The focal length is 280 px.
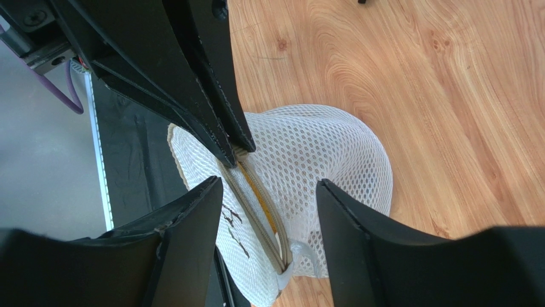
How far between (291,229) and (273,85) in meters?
0.201

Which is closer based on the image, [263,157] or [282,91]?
[263,157]

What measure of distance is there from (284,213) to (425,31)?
0.874ft

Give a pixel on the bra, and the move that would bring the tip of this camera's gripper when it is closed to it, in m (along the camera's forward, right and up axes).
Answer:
[261, 195], offset (0.003, -0.004, -0.007)

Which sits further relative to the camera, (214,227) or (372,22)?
(372,22)

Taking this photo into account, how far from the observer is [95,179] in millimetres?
353

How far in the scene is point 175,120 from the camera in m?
0.138

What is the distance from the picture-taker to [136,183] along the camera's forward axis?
338mm

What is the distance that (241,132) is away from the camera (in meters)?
0.136

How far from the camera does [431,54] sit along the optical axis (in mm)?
289

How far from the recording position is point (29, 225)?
36.4 cm

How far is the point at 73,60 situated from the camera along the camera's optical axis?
0.382m

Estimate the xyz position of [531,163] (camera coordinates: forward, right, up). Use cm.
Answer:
(25.3, 24.4, -1.0)

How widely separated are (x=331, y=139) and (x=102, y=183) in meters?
0.304

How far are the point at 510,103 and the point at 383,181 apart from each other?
15.5 cm

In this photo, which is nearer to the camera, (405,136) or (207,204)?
(207,204)

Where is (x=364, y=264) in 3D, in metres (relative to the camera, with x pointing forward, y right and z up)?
(0.072, 0.025, -0.030)

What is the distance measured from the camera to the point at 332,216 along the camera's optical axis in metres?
0.111
